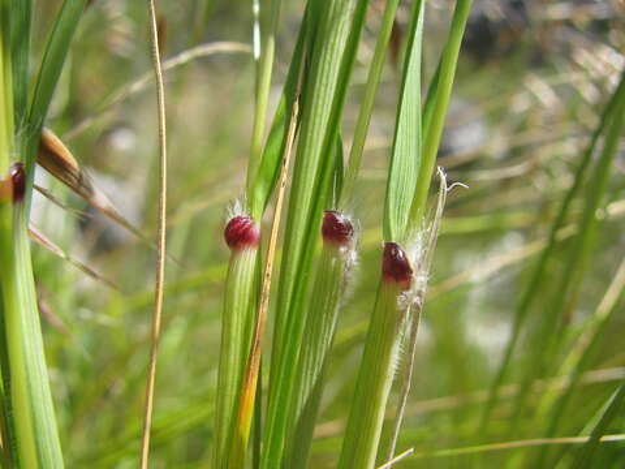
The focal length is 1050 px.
Could you tell me the width of the thin wiry grass stalk located at (150, 78)? Answer in cm. Leave out the unit. 0.1
Let me know the depth of the dry straw-colored stem located at (263, 295). Answer in cm. Leave out the unit. 8.2
